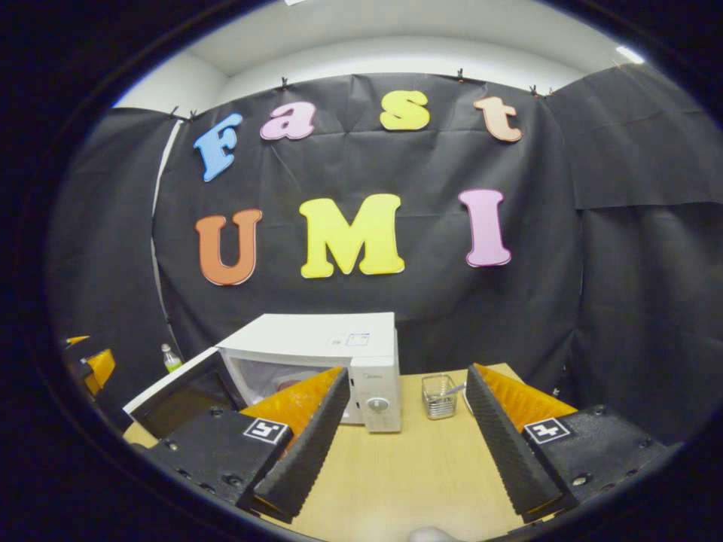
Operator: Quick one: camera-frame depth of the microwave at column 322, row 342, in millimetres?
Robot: Roughly 499 mm.
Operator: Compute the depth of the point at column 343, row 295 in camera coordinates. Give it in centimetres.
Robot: Its depth is about 81.3 cm.
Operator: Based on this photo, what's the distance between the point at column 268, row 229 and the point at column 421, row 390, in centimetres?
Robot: Just about 76.9 cm.
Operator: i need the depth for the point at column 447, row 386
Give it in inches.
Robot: Roughly 21.3 in from the viewpoint.
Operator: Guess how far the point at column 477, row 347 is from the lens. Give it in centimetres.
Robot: I'd say 76.5 cm.
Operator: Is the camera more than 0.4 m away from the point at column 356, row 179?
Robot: yes
